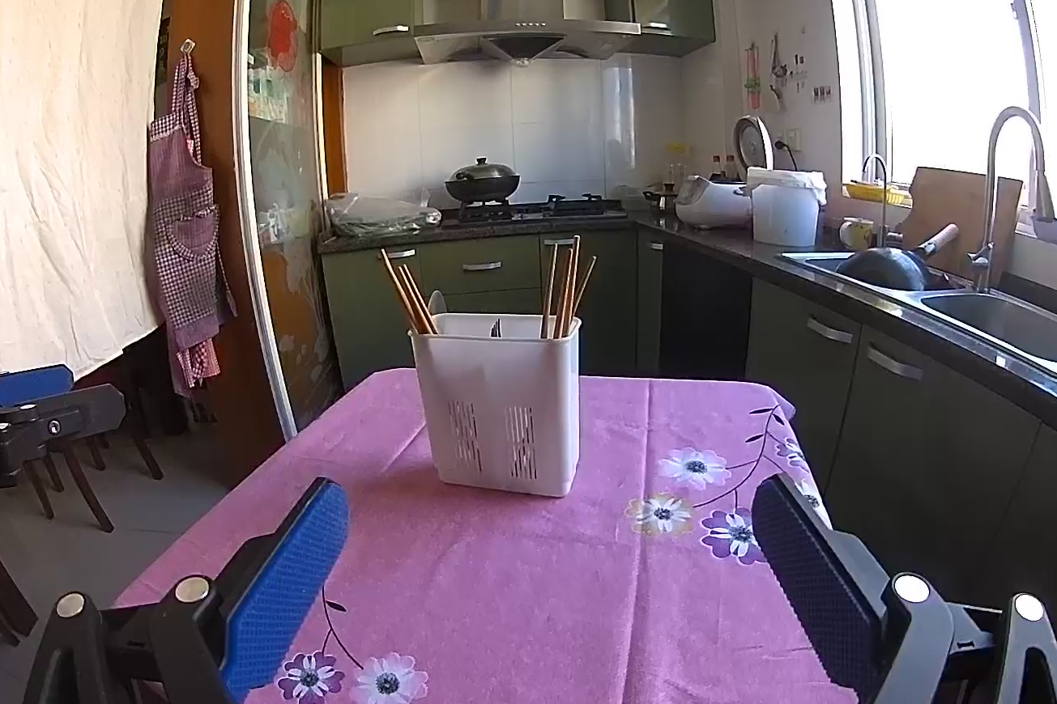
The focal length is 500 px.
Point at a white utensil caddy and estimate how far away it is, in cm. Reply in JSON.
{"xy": [505, 401], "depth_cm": 42.0}
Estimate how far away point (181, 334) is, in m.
1.174
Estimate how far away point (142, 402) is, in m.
1.944
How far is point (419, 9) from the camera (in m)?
1.768
